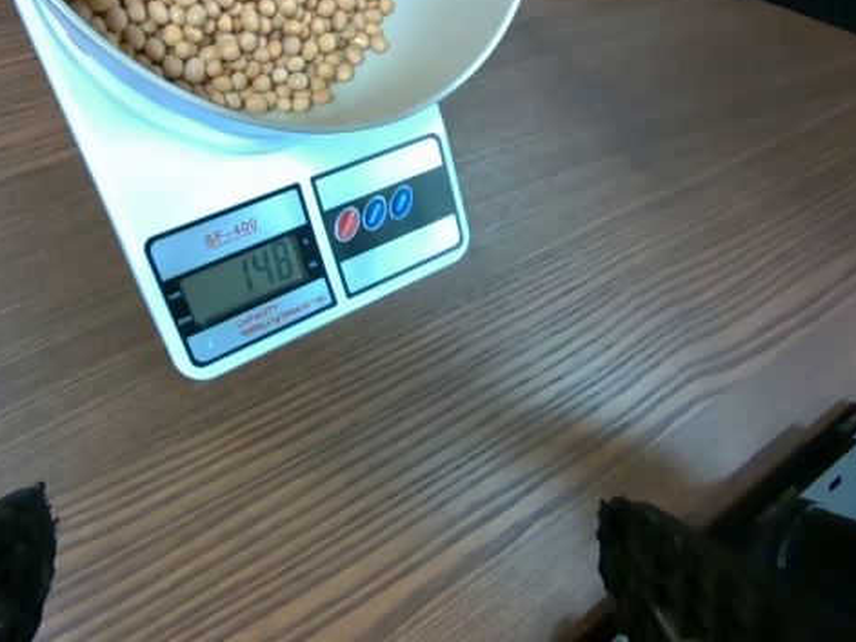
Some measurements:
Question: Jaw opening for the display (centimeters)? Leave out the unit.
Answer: 2.0

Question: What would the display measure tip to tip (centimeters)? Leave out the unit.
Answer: 5.0

